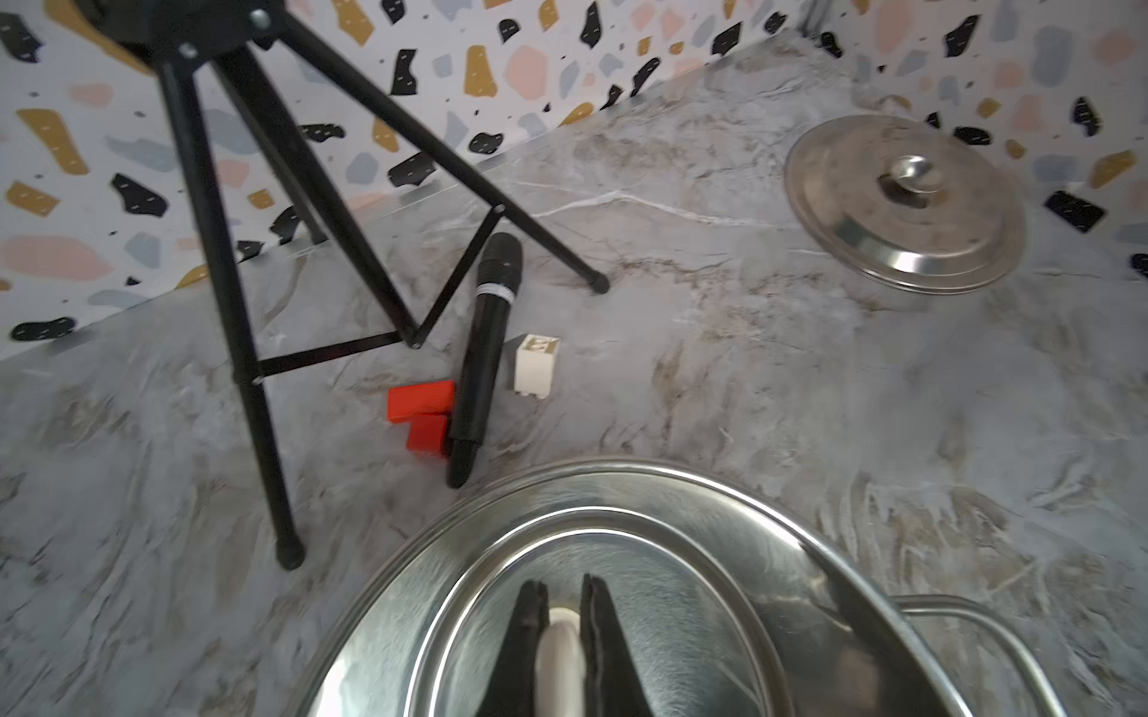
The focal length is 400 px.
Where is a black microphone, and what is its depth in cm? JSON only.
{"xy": [500, 264], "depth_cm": 38.3}
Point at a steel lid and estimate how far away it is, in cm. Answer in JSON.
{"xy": [906, 205], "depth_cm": 45.1}
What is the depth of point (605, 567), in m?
0.175
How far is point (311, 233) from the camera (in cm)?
43.1
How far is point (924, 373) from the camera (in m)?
0.386
